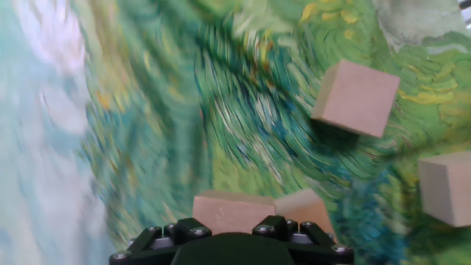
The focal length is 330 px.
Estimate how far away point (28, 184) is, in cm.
37.3
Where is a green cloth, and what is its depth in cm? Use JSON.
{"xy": [208, 66], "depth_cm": 36.3}
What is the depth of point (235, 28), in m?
0.359
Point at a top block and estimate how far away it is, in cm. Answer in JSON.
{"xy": [358, 89], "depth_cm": 30.3}
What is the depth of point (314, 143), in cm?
35.0
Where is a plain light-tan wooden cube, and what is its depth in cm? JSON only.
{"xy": [445, 168], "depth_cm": 31.0}
